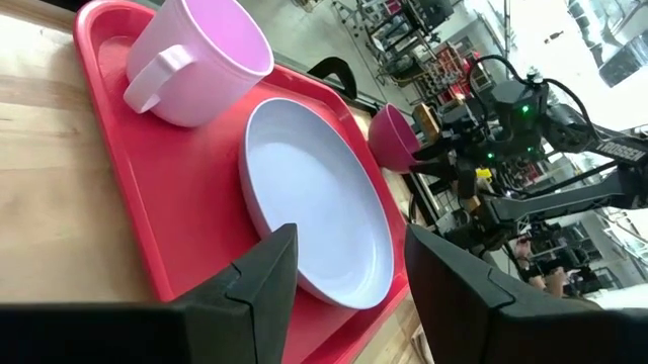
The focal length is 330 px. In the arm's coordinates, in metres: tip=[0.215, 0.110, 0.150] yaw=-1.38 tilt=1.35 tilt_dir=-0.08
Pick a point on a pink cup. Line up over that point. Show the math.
Pink cup: pixel (200, 59)
Where the gripper would land: below the picture
Gap right in the picture: about -0.069 m
Gap up in the picture: about 0.155 m
Picture right, in the arm's axes = (cos(yaw), sin(yaw)) = (cos(-1.38), sin(-1.38)) = (0.190, -0.982)
Picture up, in the arm's axes = (-sin(yaw), cos(yaw)) = (0.982, 0.190)
Move = gap right * picture right + gap up * picture up = -0.069 * (0.190, -0.982) + 0.155 * (0.982, 0.190) = (0.139, 0.097) m
Goal = tip + move = (0.215, 0.110) + (0.139, 0.097) = (0.354, 0.207) m
Length of the move = sqrt(0.139^2 + 0.097^2) = 0.169 m
Lined up already (within 0.02 m)? 0.169 >= 0.02, so no
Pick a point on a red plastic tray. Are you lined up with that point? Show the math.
Red plastic tray: pixel (174, 162)
Where the gripper would land: below the picture
Gap right in the picture: about -0.032 m
Gap up in the picture: about 0.144 m
Picture right, in the arm's axes = (cos(yaw), sin(yaw)) = (cos(-1.38), sin(-1.38)) = (0.190, -0.982)
Picture up, in the arm's axes = (-sin(yaw), cos(yaw)) = (0.982, 0.190)
Move = gap right * picture right + gap up * picture up = -0.032 * (0.190, -0.982) + 0.144 * (0.982, 0.190) = (0.135, 0.059) m
Goal = tip + move = (0.215, 0.110) + (0.135, 0.059) = (0.350, 0.169) m
Length of the move = sqrt(0.135^2 + 0.059^2) = 0.147 m
Lined up (within 0.02 m)? 0.147 >= 0.02, so no
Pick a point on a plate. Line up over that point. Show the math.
Plate: pixel (307, 185)
Where the gripper would land: below the picture
Gap right in the picture: about 0.113 m
Gap up in the picture: about 0.240 m
Picture right, in the arm's axes = (cos(yaw), sin(yaw)) = (cos(-1.38), sin(-1.38)) = (0.190, -0.982)
Picture up, in the arm's axes = (-sin(yaw), cos(yaw)) = (0.982, 0.190)
Move = gap right * picture right + gap up * picture up = 0.113 * (0.190, -0.982) + 0.240 * (0.982, 0.190) = (0.257, -0.065) m
Goal = tip + move = (0.215, 0.110) + (0.257, -0.065) = (0.472, 0.045) m
Length of the move = sqrt(0.257^2 + (-0.065)^2) = 0.265 m
Lined up already (within 0.02 m)? 0.265 >= 0.02, so no
